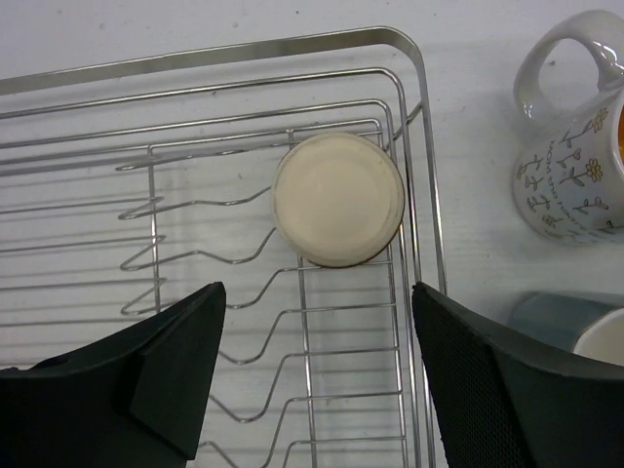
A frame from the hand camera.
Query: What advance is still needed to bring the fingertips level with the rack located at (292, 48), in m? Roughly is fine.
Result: 0.12 metres.
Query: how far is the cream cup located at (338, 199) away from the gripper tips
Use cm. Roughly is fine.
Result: I'd put it at 5 centimetres.
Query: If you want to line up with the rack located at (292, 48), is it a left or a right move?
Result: That's left.
